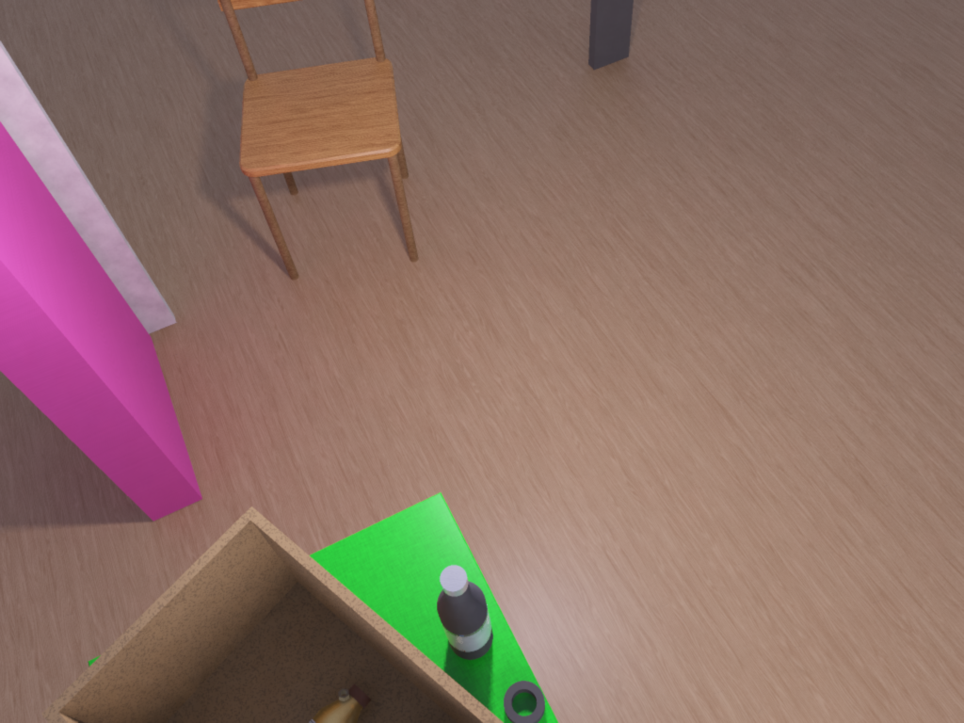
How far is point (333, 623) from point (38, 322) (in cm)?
83.3

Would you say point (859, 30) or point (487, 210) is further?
point (859, 30)

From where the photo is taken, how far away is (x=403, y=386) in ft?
7.54

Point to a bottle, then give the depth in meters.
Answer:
(464, 615), 0.950 meters

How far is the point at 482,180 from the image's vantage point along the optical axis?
8.996 feet

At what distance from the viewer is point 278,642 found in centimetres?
110.7

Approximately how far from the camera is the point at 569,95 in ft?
9.70

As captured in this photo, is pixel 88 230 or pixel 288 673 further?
pixel 88 230

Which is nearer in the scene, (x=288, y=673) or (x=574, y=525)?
(x=288, y=673)

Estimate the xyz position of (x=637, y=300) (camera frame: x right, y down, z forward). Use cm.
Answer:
(46.1, -18.0, 240.9)

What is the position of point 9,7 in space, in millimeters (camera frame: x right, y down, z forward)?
(-2066, -1551, 3565)

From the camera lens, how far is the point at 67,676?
1.91 m

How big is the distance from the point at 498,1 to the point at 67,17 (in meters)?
1.85

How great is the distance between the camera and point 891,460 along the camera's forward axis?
81.28 inches

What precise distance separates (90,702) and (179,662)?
121 millimetres

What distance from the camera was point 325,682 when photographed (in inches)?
42.23

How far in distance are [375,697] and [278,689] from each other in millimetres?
130

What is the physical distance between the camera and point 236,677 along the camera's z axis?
3.560 ft
